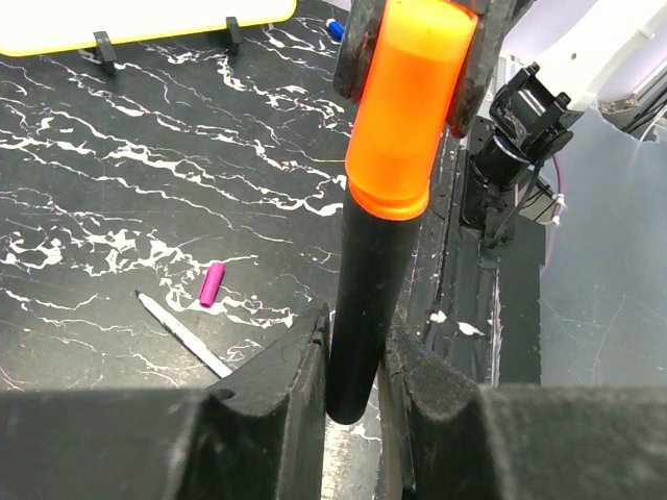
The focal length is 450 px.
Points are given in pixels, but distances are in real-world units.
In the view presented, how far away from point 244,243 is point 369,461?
0.745 ft

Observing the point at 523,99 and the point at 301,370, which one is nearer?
the point at 301,370

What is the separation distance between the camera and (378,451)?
372mm

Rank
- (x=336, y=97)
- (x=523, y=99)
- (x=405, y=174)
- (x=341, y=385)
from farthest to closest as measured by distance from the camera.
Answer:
1. (x=336, y=97)
2. (x=523, y=99)
3. (x=341, y=385)
4. (x=405, y=174)

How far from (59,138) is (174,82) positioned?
140mm

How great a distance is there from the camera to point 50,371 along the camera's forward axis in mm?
345

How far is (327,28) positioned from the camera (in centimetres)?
65.5

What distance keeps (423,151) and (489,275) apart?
0.449 m

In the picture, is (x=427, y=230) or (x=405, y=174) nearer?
(x=405, y=174)

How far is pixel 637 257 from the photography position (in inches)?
22.70

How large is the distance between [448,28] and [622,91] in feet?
2.768

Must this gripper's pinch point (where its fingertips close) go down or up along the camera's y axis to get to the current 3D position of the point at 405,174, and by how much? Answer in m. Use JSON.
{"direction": "up", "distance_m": 0.033}

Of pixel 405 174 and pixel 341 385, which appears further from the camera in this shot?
pixel 341 385

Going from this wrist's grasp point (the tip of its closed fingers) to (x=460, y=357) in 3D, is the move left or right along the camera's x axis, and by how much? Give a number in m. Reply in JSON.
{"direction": "right", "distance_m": 0.119}

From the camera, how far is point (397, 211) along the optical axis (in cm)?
8.6

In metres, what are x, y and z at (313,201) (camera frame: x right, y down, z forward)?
(-0.021, -0.052, 0.489)

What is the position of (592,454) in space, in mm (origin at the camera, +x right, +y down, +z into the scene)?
(18, 14, 30)

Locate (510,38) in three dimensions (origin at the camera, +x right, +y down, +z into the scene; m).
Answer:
(0.288, -0.346, 0.718)

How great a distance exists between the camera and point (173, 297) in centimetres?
39.7

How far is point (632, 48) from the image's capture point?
40.0 centimetres

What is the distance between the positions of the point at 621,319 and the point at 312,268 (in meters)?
0.376

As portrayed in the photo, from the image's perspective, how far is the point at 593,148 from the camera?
67.7 cm

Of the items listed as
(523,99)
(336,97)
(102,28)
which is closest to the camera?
(523,99)

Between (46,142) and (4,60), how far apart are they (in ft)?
0.387

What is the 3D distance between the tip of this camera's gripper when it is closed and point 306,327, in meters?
0.035

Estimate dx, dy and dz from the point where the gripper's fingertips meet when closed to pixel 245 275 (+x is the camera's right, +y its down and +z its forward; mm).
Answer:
(-87, 5, 275)

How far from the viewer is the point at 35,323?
360mm
